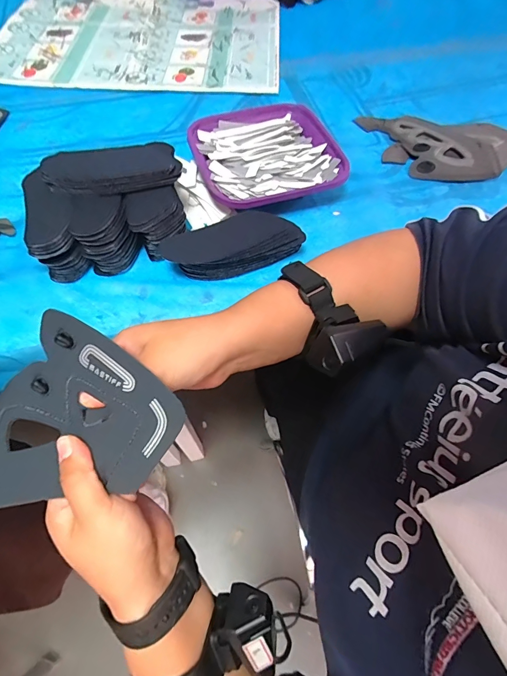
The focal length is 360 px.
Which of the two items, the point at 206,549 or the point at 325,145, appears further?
the point at 206,549

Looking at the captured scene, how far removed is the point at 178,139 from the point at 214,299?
0.326 m

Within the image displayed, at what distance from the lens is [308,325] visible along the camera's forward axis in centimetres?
29.3

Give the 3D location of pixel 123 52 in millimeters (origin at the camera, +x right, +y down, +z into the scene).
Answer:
(-248, -544, 694)

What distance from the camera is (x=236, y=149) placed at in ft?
1.646

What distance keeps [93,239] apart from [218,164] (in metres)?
0.192

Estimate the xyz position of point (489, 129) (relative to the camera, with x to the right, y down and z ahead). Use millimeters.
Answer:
(379, -334, 583)

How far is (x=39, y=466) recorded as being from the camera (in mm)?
238

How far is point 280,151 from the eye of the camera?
508 mm

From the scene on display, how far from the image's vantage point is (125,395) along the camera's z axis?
9.04 inches

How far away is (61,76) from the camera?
65.2 centimetres

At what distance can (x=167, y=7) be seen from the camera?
803 millimetres

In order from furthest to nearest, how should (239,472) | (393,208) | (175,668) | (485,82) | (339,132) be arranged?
(239,472)
(485,82)
(339,132)
(393,208)
(175,668)

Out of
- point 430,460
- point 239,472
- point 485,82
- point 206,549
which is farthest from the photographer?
point 239,472

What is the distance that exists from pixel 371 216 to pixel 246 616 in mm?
448

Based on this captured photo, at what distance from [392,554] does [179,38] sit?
92.7cm

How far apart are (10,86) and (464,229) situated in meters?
0.764

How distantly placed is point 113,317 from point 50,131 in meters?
0.389

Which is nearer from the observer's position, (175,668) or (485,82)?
(175,668)

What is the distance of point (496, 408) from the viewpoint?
25.0 centimetres

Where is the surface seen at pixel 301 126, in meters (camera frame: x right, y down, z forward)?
(0.069, -0.307, 0.528)

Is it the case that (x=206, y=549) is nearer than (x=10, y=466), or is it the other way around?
(x=10, y=466)

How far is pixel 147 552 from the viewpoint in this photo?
0.224 metres
